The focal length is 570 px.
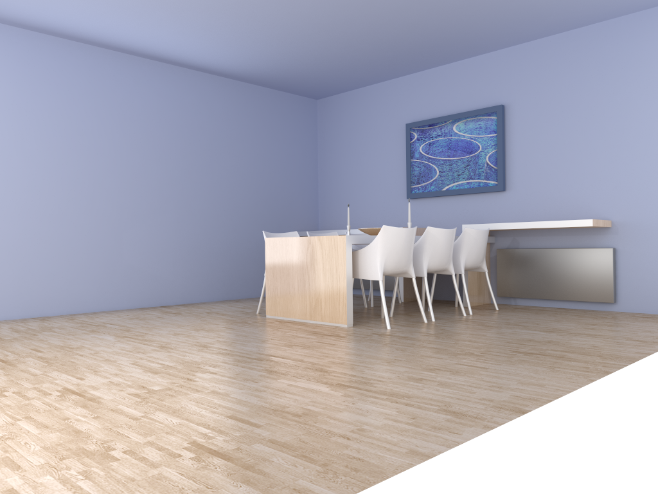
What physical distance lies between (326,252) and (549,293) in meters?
2.45

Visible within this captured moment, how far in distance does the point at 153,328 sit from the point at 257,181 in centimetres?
314

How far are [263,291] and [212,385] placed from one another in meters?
2.81

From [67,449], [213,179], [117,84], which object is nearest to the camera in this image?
[67,449]

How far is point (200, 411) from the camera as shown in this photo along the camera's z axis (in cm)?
220

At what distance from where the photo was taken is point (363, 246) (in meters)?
6.48

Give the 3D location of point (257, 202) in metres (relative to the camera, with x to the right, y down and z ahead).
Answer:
(-0.90, -0.57, 7.25)

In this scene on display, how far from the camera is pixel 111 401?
2.36m

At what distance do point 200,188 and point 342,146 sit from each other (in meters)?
2.09

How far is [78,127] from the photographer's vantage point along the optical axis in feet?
18.6

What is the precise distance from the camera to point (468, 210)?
633 cm

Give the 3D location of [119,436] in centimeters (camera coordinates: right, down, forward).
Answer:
(-70, 64, 192)

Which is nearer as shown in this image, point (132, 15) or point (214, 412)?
point (214, 412)

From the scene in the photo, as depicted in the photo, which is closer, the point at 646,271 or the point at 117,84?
the point at 646,271

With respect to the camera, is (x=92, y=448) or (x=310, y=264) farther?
(x=310, y=264)

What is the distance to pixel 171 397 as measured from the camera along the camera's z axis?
7.89 feet

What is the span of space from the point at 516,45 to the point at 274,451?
17.7ft

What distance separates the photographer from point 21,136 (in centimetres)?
529

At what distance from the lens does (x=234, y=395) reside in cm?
243

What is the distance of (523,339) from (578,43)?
10.7ft

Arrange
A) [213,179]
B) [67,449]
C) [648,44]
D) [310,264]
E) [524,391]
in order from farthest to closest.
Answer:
[213,179] > [648,44] > [310,264] > [524,391] > [67,449]

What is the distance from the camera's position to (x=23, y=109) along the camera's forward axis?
5306 mm

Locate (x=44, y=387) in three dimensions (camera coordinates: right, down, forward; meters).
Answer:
(-1.31, 0.64, 2.62)
